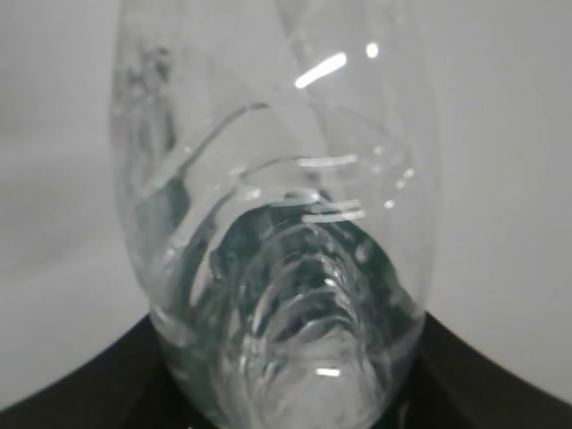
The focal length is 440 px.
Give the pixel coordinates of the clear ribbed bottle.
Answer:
(278, 259)

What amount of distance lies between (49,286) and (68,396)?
16.6 centimetres

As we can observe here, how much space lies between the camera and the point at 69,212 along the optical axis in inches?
9.02

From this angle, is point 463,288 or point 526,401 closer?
point 526,401

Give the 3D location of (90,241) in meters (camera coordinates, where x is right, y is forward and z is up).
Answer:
(-0.105, 0.235, -0.023)

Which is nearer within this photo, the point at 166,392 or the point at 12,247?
the point at 166,392

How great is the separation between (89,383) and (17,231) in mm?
165

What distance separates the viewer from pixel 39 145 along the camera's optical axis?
0.225 metres

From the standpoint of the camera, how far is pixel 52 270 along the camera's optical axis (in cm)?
21.4

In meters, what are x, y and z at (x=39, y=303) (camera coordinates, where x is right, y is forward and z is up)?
(-0.115, 0.205, -0.049)

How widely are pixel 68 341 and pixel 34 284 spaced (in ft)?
0.105

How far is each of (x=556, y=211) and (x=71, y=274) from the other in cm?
38.3

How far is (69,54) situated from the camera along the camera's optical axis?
0.830 feet

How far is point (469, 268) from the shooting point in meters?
0.412

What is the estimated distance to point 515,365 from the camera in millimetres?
435

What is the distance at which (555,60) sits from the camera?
0.353 meters

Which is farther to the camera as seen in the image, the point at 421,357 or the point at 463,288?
the point at 463,288

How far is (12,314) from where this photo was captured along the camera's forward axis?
194 millimetres
